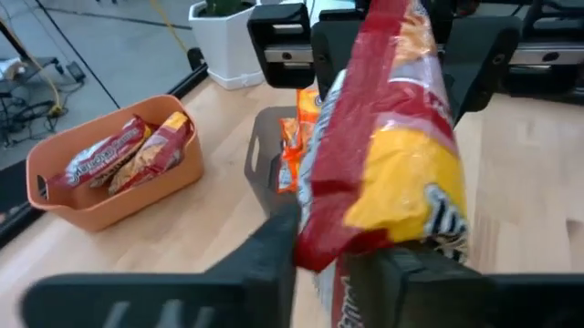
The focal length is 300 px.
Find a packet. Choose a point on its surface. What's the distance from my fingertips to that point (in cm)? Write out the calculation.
Where the fingertips would meet: at (321, 218), depth ≈ 11.0 cm
Packet: at (98, 162), depth ≈ 36.5 cm
Forward = object depth - fingertip depth = 36.5 - 11.0 = 25.5 cm
Right of the fingertips ≈ -25.4 cm
Down from the fingertips ≈ -2.4 cm
Total distance = √(forward² + right² + down²) = √(25.5² + (-25.4)² + (-2.4)²) = 36.1 cm
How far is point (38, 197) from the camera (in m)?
0.339
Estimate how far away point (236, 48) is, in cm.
53.4
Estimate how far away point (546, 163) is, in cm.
39.8
